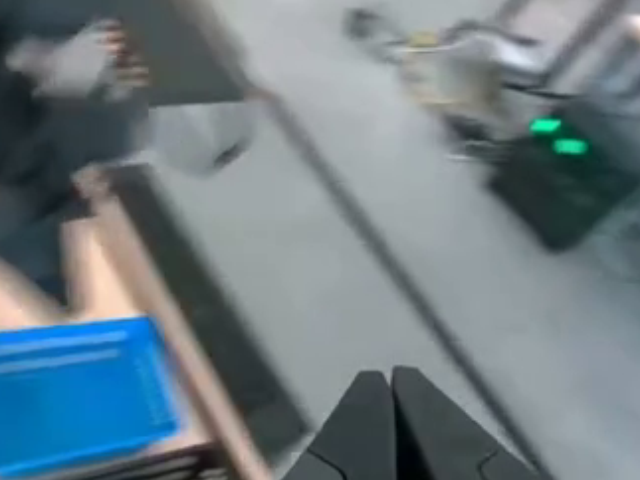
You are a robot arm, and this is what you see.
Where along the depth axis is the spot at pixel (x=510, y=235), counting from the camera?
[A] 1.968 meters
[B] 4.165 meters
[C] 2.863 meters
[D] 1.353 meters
[C] 2.863 meters
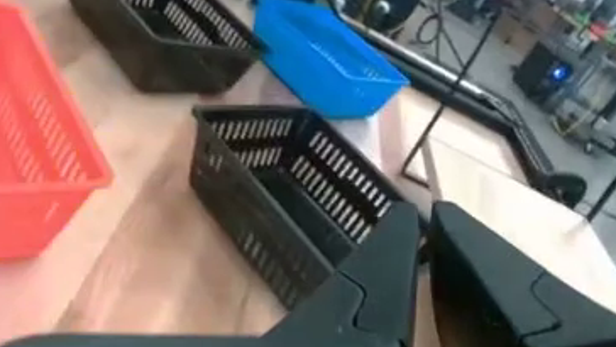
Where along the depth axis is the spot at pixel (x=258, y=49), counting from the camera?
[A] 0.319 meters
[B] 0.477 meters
[B] 0.477 meters
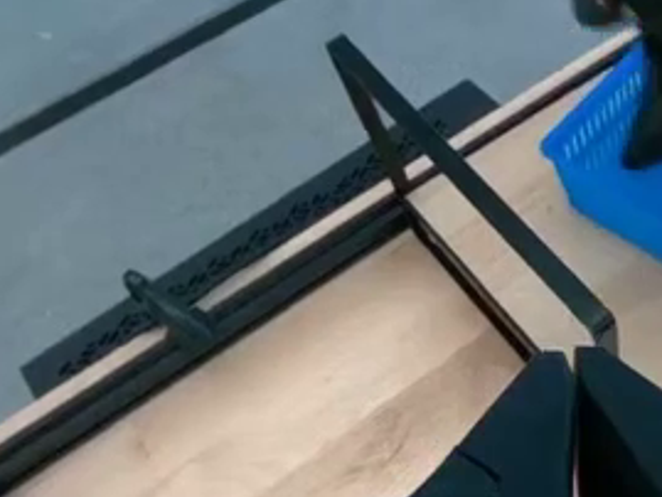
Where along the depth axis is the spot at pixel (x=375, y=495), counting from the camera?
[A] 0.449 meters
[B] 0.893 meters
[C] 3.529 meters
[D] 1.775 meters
[A] 0.449 meters
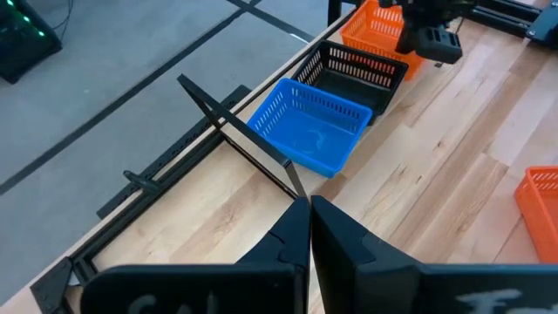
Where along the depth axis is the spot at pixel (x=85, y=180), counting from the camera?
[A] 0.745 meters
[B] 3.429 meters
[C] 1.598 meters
[C] 1.598 meters
